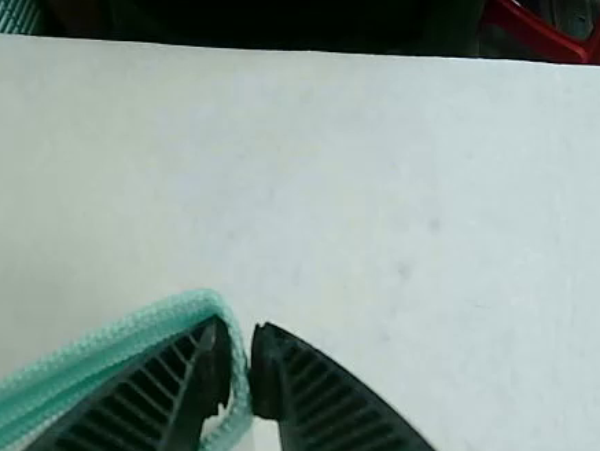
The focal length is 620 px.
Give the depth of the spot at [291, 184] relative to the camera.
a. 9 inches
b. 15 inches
b
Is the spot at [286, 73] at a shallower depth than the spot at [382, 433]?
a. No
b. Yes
a
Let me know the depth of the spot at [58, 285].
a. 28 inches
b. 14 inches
b
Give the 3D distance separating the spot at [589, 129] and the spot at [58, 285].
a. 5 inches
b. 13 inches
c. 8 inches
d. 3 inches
b
